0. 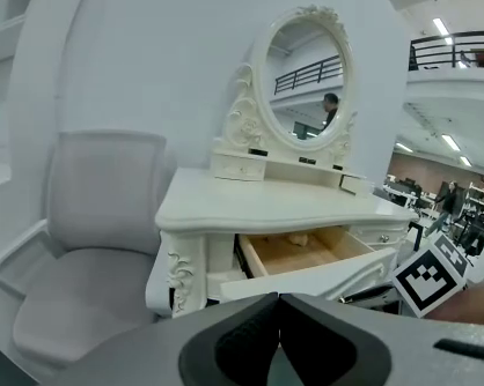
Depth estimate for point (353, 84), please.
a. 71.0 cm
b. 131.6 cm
a
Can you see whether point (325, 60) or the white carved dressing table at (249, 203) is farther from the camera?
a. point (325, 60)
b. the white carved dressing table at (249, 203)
a
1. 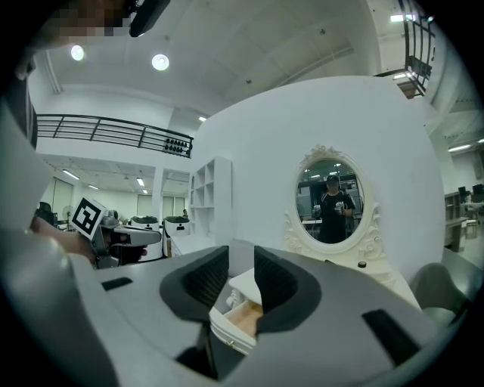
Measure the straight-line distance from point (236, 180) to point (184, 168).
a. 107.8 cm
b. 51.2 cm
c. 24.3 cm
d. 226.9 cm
d
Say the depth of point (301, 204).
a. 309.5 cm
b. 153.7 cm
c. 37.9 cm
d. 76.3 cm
d
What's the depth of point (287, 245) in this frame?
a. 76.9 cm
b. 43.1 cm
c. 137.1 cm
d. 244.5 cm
a
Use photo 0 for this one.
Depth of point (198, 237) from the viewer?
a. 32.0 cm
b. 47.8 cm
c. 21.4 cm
a
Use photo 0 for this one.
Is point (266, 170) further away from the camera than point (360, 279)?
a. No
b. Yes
b
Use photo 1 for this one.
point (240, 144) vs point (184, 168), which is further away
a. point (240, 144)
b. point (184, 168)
b
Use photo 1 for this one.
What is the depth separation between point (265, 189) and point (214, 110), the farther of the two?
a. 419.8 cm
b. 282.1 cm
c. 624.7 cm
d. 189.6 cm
b
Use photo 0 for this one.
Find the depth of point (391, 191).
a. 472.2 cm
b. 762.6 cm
a
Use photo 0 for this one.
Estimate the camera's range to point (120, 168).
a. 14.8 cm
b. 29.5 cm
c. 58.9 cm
c
